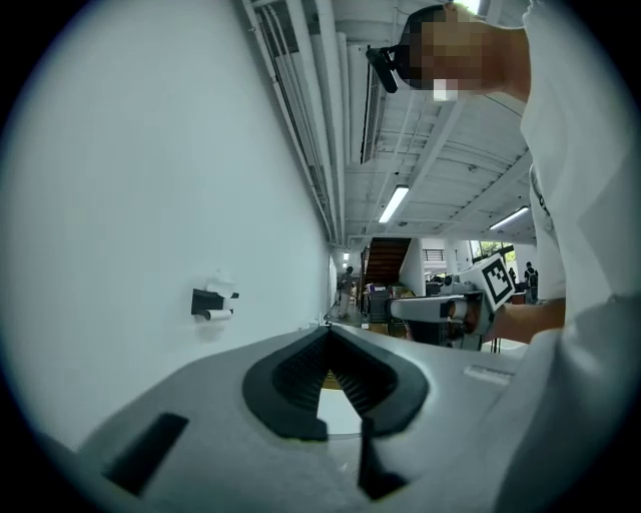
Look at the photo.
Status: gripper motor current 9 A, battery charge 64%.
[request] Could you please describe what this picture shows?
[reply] A wide-angle gripper camera view shows a pale surface beside a plain wall, with a person in a light top standing at the right in a large open indoor space.
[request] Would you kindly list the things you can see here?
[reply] I can see black gripper fingers, a pale surface, a wall with a small dark fixture, a person, a black-and-white square marker, ceiling pipes, lights and a staircase.
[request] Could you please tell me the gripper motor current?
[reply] The gripper motor current is 9 A.
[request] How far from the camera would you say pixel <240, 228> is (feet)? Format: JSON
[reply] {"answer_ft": 2.5}
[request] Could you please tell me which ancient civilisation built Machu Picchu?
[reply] The Inca.
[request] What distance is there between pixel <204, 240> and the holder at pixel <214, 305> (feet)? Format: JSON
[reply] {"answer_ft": 0.9}
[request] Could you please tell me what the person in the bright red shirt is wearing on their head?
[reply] The shirt is white, not red; they're wearing dark headgear.
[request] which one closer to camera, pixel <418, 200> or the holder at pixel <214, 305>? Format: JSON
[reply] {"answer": "holder at pixel <214, 305>"}
